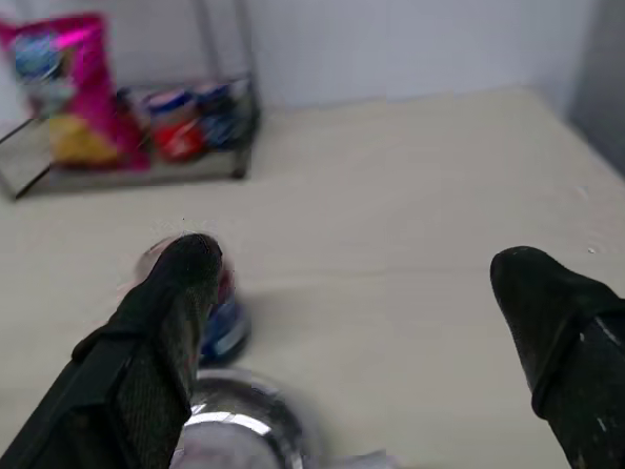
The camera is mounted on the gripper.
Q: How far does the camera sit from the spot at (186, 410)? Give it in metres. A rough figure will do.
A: 0.08 m
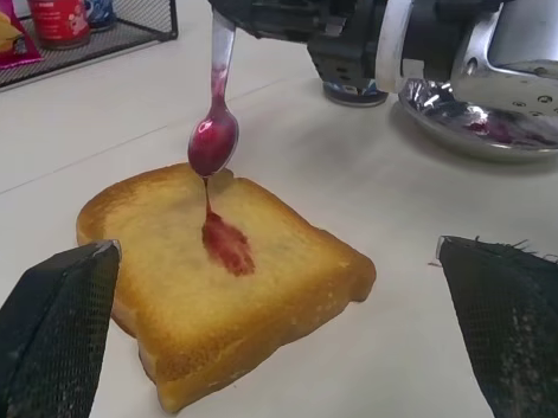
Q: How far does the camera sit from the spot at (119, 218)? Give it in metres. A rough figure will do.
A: 0.24 m
